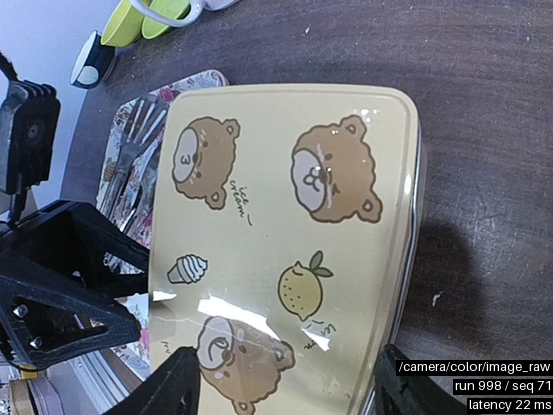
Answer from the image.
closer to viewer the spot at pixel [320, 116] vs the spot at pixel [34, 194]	The spot at pixel [320, 116]
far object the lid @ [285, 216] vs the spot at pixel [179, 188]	The spot at pixel [179, 188]
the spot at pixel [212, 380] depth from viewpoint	0.121 metres
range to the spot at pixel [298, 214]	0.107 metres
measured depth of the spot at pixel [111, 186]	0.300 metres
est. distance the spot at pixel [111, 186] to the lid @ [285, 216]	0.276 metres
